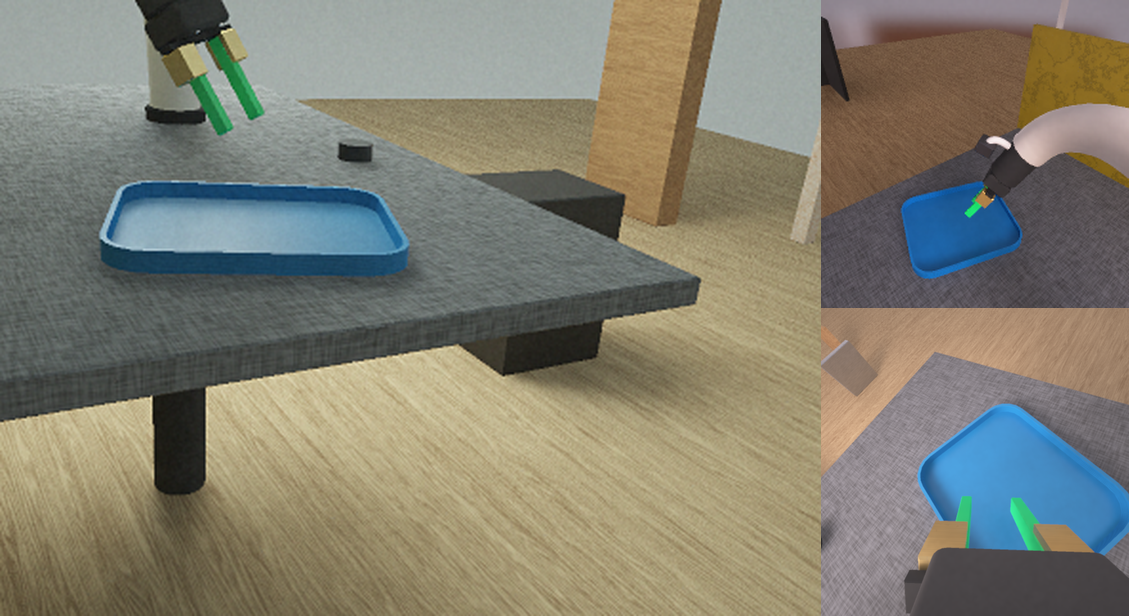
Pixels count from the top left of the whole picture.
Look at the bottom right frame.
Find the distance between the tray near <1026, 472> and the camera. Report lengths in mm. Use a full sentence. From the look of it, the tray near <1026, 472> is 253 mm from the camera.
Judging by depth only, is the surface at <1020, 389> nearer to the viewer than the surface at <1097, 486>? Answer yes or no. No.
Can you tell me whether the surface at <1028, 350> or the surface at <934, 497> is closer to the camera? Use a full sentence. Depth-wise, of the surface at <1028, 350> and the surface at <934, 497>, the nearer is the surface at <934, 497>.
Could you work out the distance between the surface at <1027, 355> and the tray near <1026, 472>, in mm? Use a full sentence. From the surface at <1027, 355> to the tray near <1026, 472> it is 1416 mm.
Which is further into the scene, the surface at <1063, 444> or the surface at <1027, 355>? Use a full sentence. Of the surface at <1063, 444> and the surface at <1027, 355>, the more remote from the camera is the surface at <1027, 355>.
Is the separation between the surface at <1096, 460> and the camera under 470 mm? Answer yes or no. Yes.
